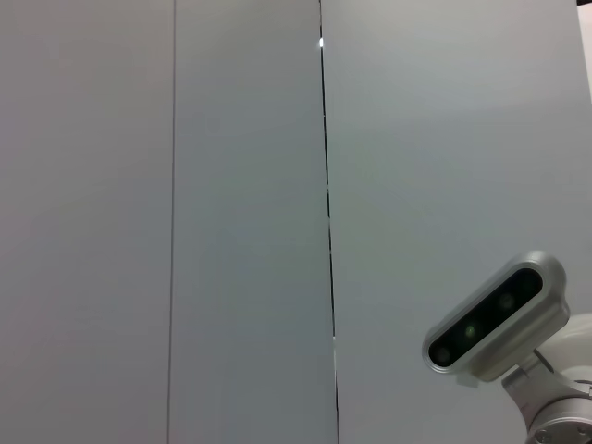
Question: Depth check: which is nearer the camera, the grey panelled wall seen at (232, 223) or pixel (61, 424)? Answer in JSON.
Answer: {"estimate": "pixel (61, 424)"}

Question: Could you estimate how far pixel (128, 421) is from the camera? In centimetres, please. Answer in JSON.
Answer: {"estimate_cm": 48.6}

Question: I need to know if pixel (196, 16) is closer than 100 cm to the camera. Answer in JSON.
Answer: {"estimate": true}

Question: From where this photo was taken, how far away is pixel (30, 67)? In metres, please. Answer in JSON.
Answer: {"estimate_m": 0.435}

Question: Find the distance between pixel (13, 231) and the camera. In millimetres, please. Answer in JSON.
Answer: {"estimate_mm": 409}

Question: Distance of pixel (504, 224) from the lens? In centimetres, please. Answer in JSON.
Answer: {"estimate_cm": 79.8}

